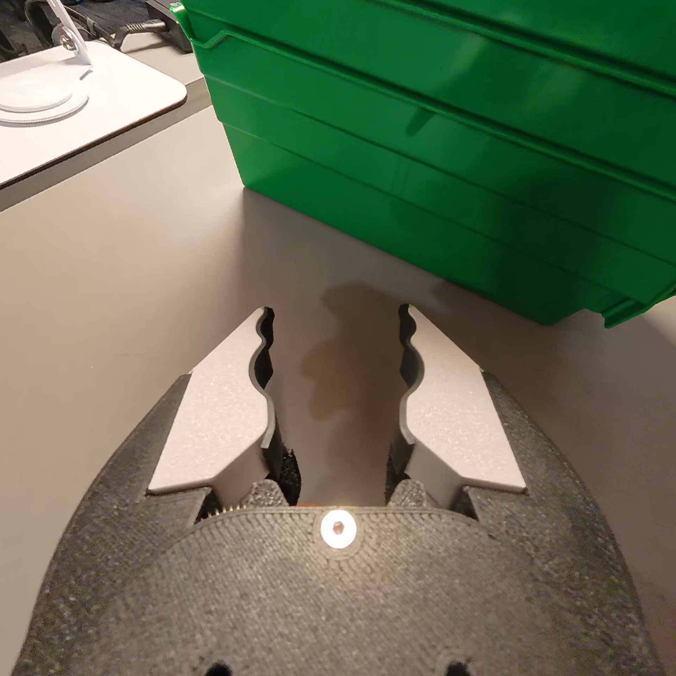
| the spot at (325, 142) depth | 16 cm. |
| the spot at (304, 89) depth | 14 cm. |
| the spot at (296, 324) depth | 19 cm. |
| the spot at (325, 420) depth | 16 cm. |
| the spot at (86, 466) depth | 14 cm. |
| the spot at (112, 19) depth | 210 cm. |
